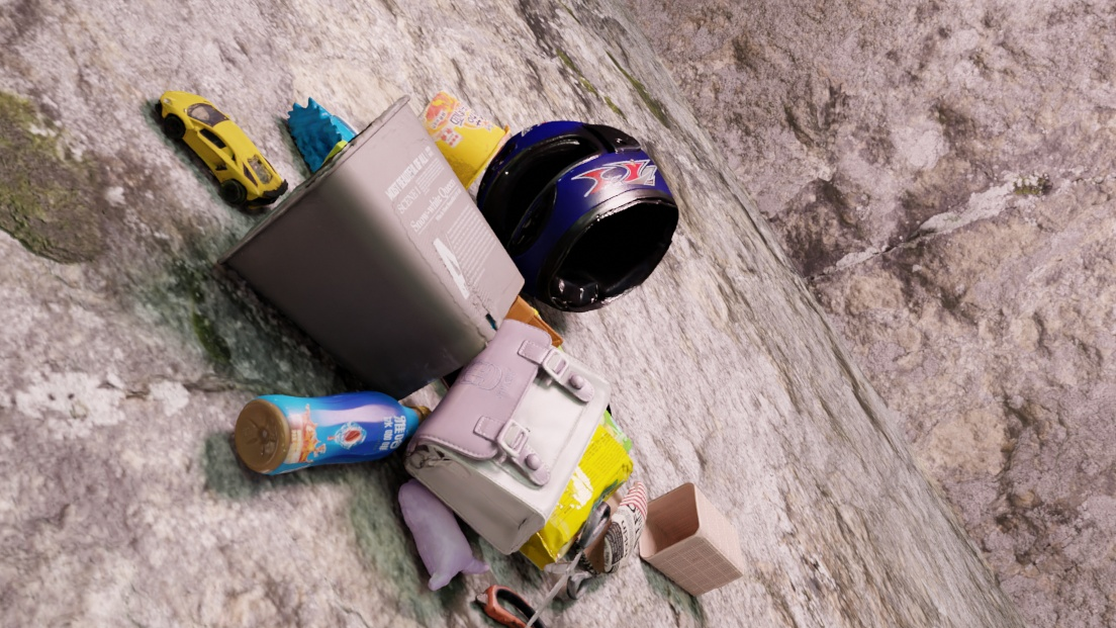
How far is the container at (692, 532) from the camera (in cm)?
117.6
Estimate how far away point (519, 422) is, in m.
0.85
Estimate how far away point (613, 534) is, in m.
1.05
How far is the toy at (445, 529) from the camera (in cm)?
86.3
